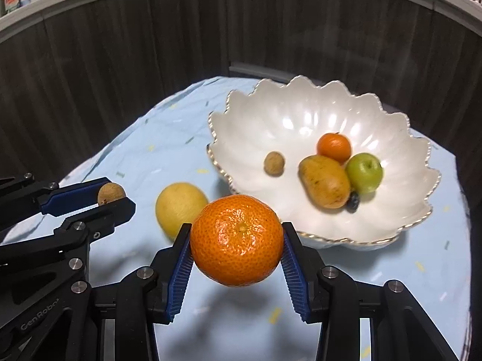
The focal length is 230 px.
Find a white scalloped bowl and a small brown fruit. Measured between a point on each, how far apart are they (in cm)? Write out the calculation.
White scalloped bowl: at (285, 119), depth ≈ 34.4 cm
Small brown fruit: at (275, 161), depth ≈ 26.6 cm
Gap in the image plane ≈ 7.5 cm
Depth gap = 34.4 - 26.6 = 7.8 cm
Distance = sqrt(gap in the image plane^2 + depth gap^2) = sqrt(7.5^2 + 7.8^2) = 10.8 cm
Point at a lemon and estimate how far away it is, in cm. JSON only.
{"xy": [180, 203], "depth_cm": 19.9}
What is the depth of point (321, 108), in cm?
34.1
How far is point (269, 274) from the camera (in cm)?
9.7
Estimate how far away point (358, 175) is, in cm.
22.9
